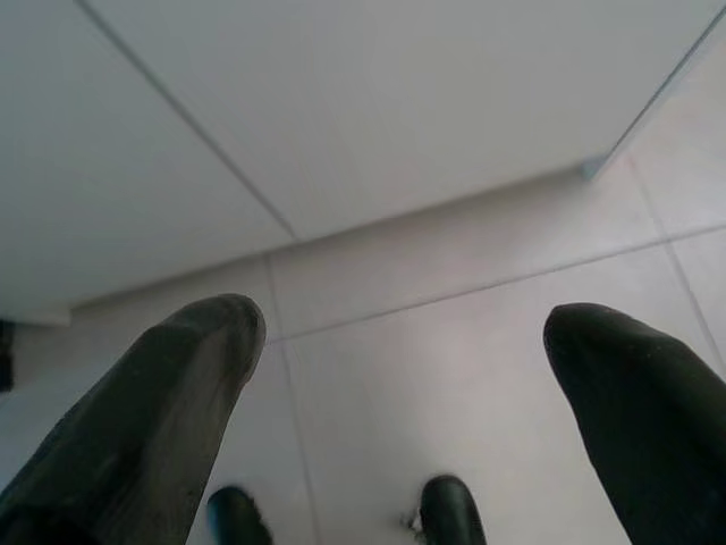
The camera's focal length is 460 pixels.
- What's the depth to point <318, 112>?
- About 357 mm.
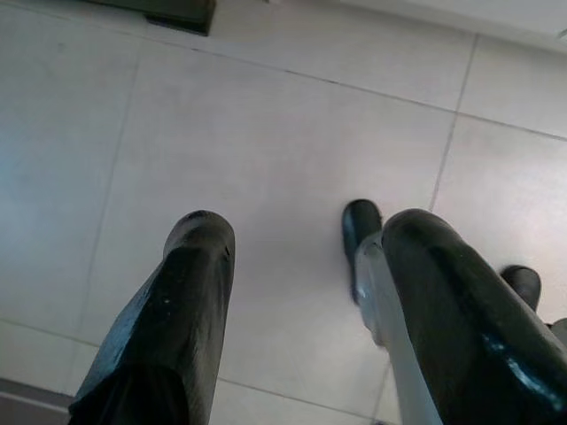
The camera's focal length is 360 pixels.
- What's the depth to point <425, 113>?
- About 614 mm.
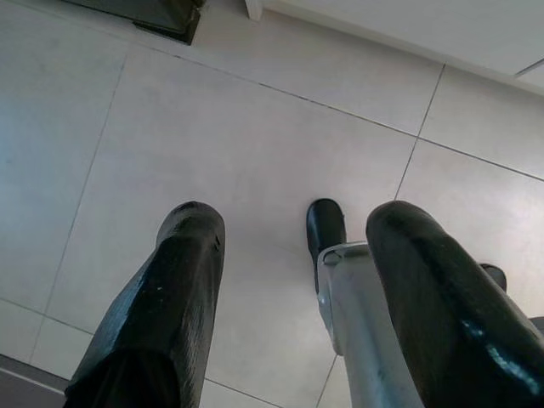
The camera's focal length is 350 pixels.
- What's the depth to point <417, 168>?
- About 619 mm.
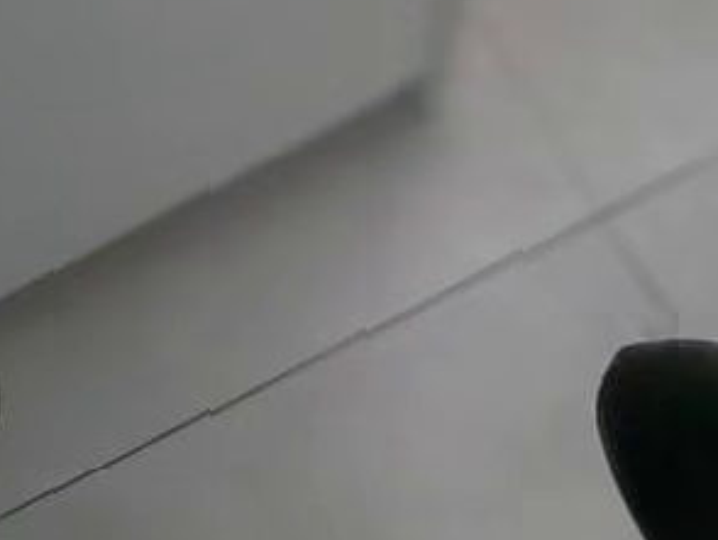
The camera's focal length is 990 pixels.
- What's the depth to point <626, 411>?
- About 104 mm.
